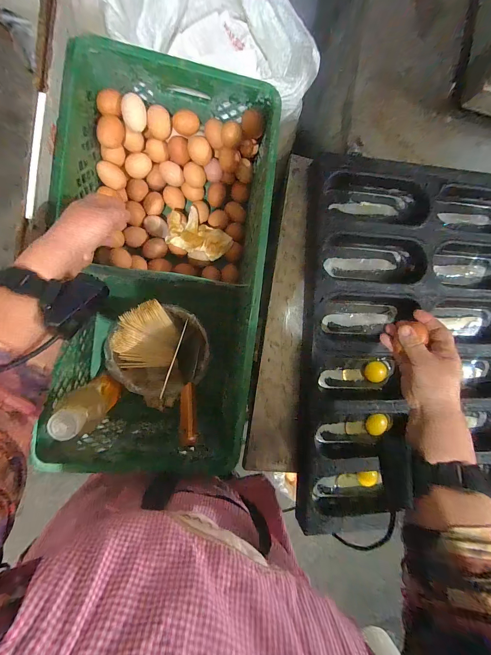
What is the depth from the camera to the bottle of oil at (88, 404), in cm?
45.0
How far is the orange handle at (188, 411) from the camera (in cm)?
46.3
